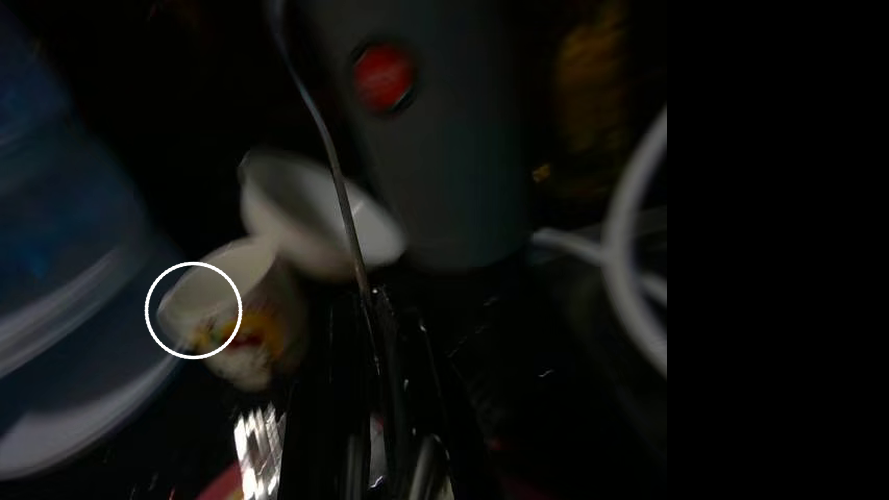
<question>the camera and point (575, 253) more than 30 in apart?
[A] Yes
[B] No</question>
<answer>B</answer>
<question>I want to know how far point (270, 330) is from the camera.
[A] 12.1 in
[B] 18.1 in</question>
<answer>A</answer>
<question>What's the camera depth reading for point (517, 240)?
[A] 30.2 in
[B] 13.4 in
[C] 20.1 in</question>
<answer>B</answer>
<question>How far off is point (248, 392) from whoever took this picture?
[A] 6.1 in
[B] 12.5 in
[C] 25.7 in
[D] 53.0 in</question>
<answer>B</answer>
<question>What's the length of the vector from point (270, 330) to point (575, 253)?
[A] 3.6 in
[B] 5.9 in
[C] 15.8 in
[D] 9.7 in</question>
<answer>D</answer>
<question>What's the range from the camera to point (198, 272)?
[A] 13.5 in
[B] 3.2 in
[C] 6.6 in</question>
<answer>A</answer>
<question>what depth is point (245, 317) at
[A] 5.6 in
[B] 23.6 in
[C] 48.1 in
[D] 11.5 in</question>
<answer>D</answer>
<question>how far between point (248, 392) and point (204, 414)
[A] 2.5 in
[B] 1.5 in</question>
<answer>B</answer>
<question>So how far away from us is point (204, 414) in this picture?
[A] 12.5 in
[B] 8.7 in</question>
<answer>A</answer>
